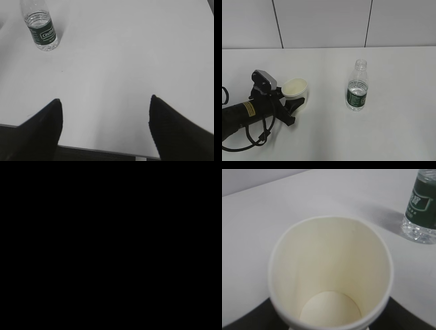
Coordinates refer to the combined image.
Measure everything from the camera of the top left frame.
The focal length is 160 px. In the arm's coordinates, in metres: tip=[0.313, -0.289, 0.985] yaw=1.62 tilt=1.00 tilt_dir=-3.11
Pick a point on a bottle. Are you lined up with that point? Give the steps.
Bottle: pixel (40, 28)
Going straight down, the gripper lands at: (102, 151)
Offset right in the picture ≈ -0.136 m
Offset up in the picture ≈ 0.243 m
Picture right, in the arm's axes = (cos(yaw), sin(yaw)) = (cos(1.62), sin(1.62)) = (-0.049, 0.999)
Picture up, in the arm's axes = (-sin(yaw), cos(yaw)) = (-0.999, -0.049)
Move = offset right * picture right + offset up * picture up = -0.136 * (-0.049, 0.999) + 0.243 * (-0.999, -0.049) = (-0.236, -0.148) m
Goal = tip + move = (0.313, -0.289) + (-0.236, -0.148) = (0.077, -0.437) m
Length of the move = sqrt((-0.236)^2 + (-0.148)^2) = 0.279 m
Lined up (within 0.02 m)? 0.279 >= 0.02, so no
